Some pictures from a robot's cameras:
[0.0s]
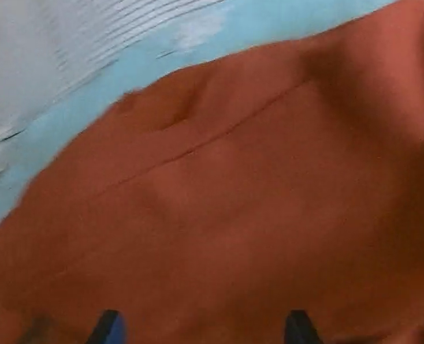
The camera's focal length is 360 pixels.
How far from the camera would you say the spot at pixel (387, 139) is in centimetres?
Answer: 18.9
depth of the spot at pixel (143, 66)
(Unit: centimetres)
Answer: 42.3
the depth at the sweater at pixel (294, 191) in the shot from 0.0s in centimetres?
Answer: 21.7
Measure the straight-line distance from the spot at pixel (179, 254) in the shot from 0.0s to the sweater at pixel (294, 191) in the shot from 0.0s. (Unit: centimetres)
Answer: 8.8
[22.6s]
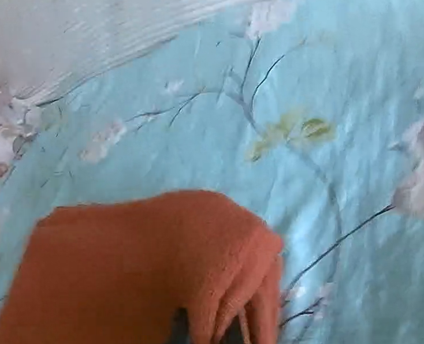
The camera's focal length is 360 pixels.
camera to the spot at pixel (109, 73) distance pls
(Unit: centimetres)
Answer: 52.5
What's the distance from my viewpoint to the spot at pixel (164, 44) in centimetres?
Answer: 46.5
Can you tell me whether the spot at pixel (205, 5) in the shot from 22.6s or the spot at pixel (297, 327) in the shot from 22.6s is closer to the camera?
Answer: spot at pixel (297, 327) in the shot from 22.6s
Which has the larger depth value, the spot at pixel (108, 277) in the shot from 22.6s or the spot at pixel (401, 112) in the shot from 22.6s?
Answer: spot at pixel (401, 112) in the shot from 22.6s
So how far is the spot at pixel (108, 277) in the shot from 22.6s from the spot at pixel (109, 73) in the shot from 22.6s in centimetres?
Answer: 40.4
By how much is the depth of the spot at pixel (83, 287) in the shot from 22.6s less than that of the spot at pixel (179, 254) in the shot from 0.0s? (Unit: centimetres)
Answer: 3.6
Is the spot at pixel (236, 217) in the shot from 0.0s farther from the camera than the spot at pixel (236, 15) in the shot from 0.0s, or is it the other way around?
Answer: spot at pixel (236, 15) in the shot from 0.0s
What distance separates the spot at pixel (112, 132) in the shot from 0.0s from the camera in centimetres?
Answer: 34.3
